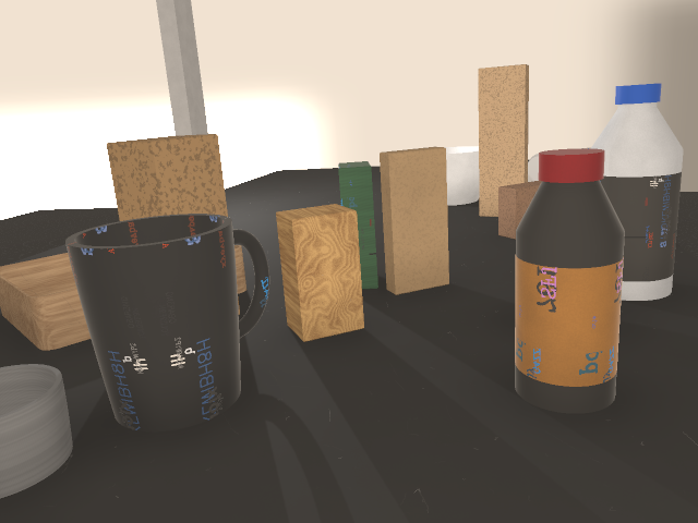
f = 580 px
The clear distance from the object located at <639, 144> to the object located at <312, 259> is 19 cm.
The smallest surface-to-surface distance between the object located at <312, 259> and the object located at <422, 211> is 6 cm.
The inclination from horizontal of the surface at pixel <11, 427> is 89 degrees.
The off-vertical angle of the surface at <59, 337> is 0 degrees.
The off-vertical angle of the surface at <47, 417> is 2 degrees.
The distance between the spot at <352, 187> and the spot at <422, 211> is 6 cm.
